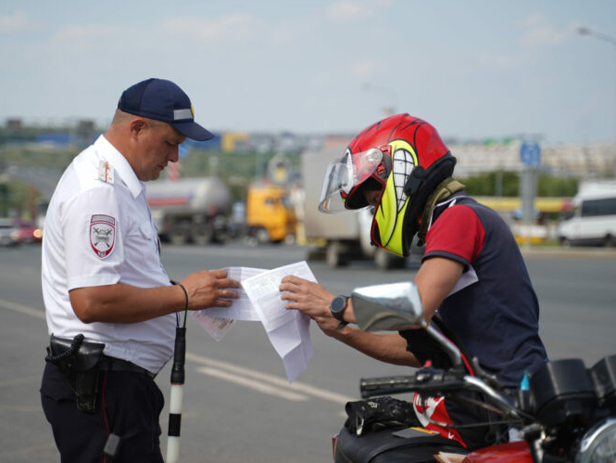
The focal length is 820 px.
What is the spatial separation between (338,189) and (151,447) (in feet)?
3.58

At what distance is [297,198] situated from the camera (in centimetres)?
4603

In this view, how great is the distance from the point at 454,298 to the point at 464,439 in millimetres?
428

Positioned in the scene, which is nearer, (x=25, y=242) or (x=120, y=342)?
(x=120, y=342)

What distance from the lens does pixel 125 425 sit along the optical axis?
8.99ft

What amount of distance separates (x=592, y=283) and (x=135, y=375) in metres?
17.2

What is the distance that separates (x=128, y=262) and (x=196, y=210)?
160 ft

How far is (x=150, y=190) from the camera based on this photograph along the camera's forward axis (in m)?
51.3

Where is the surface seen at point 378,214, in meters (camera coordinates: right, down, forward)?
(0.23, -0.05, 2.67)

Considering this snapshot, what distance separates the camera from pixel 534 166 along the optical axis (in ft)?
102

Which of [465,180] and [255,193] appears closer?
[255,193]

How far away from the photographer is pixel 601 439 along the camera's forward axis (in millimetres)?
1692

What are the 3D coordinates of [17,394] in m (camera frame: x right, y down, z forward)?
(-2.69, 1.51, 7.52)

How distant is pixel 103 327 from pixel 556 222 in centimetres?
5996

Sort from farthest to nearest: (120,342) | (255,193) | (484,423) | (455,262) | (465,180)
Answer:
(465,180), (255,193), (120,342), (455,262), (484,423)

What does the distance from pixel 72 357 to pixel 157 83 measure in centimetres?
97

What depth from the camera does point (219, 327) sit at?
3063 millimetres

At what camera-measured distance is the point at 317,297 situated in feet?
8.84

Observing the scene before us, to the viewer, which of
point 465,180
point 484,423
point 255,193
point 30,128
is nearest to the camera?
point 484,423

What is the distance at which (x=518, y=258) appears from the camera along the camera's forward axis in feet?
8.09

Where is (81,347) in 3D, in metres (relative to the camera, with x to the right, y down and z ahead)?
(-0.73, 0.38, 2.65)

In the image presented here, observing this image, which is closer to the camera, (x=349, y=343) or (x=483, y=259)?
(x=483, y=259)

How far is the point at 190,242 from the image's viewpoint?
52.0 meters
